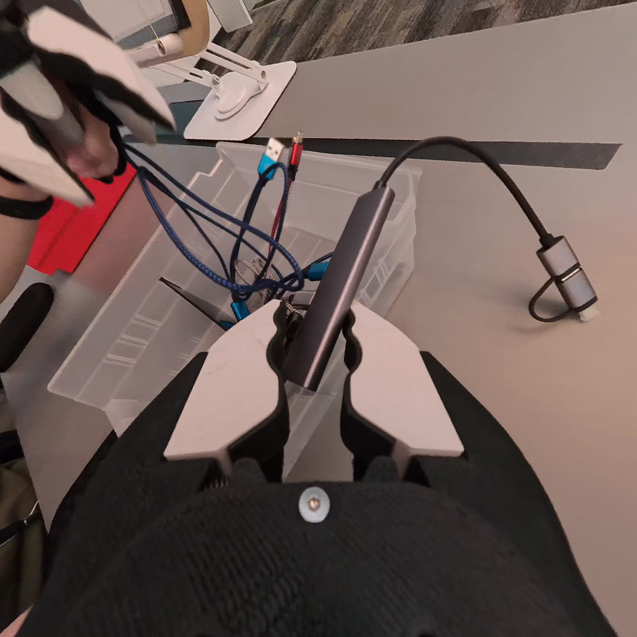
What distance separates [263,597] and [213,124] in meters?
0.637

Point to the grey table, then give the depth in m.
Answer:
[482, 86], 0.276 m

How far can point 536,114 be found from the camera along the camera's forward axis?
24.0cm

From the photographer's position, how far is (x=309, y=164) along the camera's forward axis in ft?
0.692

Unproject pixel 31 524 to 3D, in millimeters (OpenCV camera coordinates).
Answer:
(-380, 273, 354)

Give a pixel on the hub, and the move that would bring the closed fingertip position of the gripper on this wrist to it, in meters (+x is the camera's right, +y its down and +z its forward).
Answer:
(348, 272), offset (0.015, -0.014, -0.026)

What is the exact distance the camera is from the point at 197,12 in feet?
0.928

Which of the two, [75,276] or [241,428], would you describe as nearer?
[241,428]

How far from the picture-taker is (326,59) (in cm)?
41.7

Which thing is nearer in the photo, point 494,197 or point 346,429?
point 346,429

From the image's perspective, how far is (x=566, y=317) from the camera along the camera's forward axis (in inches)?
7.17

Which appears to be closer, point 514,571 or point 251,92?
point 514,571

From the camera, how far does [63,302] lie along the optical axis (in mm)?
524

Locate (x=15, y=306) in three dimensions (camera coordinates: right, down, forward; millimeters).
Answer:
(-644, -26, 567)

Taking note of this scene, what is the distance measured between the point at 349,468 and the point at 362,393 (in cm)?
16.2

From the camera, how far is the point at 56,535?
0.951 ft

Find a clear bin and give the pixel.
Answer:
(145, 327)

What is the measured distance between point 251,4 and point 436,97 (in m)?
3.822

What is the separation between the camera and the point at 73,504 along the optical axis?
0.974 feet

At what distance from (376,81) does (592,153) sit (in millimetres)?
266
